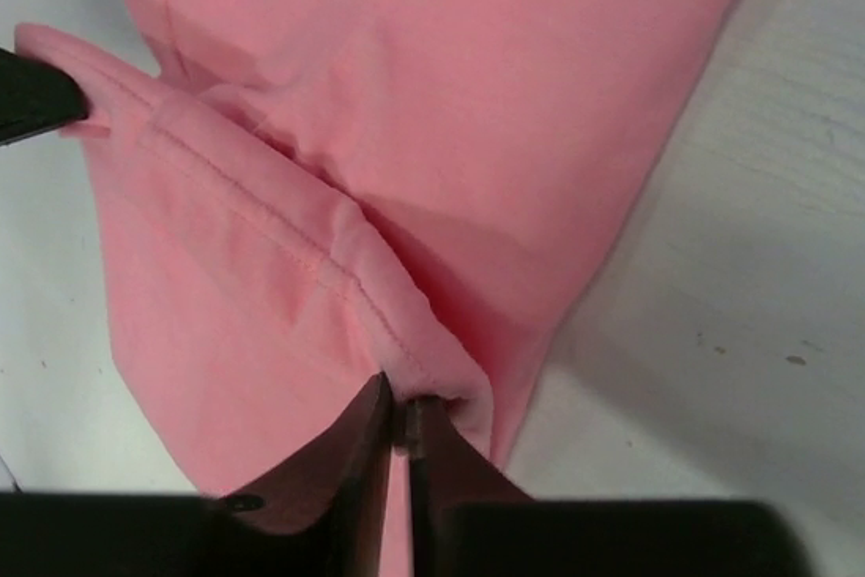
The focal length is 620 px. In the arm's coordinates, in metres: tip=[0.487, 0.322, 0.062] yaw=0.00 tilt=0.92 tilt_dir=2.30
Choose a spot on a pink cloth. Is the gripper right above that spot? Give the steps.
Pink cloth: at (389, 147)
Spot straight below the gripper: (462, 363)
Error right in the image ≈ -0.023 m
Error up in the image ≈ 0.056 m
Image right, in the arm's axes = (cos(yaw), sin(yaw)) = (cos(0.00), sin(0.00)) = (1.000, 0.000)
Image up, in the arm's axes = (-sin(yaw), cos(yaw)) = (0.000, 1.000)
Move = error right × image right + error up × image up = -0.023 × (1.000, 0.000) + 0.056 × (0.000, 1.000) = (-0.023, 0.056) m
Target = tip + move = (0.487, 0.322) + (-0.023, 0.056) = (0.464, 0.378) m
Length of the move = √((-0.023)² + 0.056²) = 0.061 m
Lined up (within 0.02 m)? 0.061 ≥ 0.02, so no
